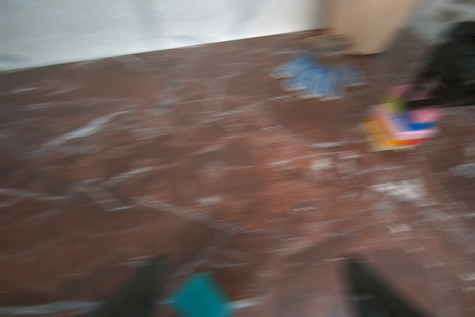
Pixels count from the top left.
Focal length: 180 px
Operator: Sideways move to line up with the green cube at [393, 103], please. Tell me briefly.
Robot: It's 22.5cm to the right.
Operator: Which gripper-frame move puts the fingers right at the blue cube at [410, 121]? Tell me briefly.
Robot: That's 23.0cm to the right, 1.7cm up and 19.4cm forward.
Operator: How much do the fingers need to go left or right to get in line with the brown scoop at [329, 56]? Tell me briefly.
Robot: About 17.1cm to the right.
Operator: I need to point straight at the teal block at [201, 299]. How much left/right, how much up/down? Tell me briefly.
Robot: 4.7cm to the left and 8.9cm down, roughly.
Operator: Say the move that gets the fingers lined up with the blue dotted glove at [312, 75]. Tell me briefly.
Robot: About 13.1cm to the right and 6.5cm up.
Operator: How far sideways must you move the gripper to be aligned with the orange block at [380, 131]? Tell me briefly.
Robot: My estimate is 21.1cm to the right.
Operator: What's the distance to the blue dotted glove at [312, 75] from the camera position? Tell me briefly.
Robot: Looks like 39.0cm.
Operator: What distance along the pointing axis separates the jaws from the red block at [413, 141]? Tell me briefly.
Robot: 20.5cm more.
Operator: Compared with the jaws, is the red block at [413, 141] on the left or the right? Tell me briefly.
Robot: right
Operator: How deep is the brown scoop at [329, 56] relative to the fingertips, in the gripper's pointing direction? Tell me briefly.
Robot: About 38.9cm along the axis.
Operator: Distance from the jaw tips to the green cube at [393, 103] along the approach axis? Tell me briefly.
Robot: Looks like 23.0cm.
